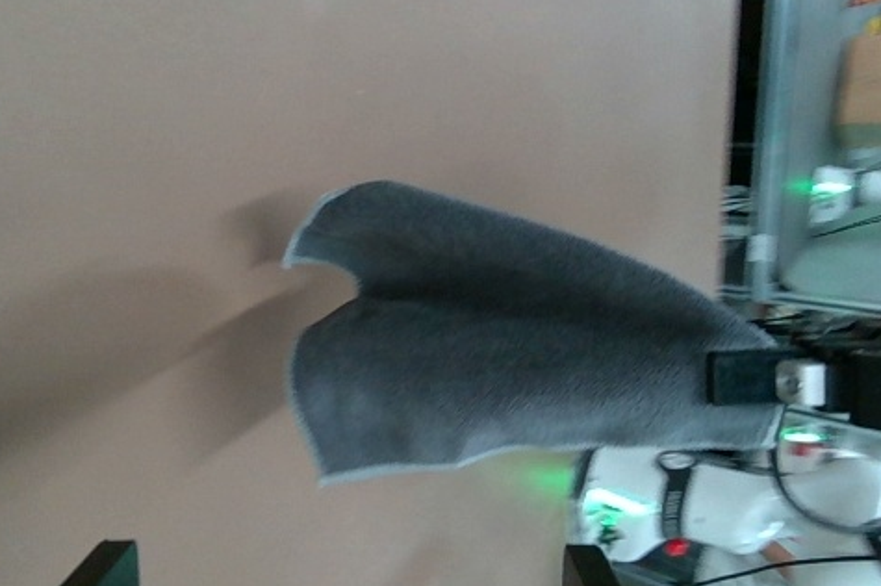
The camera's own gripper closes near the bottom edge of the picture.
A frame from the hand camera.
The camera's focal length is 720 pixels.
Forward gap along the gripper's axis between gripper tips and the towel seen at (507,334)? A rough figure will do.
22 cm.
For alignment with the towel, is a left correction of the hand required? Return a boolean.
False
I want to point straight at the towel. In my camera view, up or down?
Up.
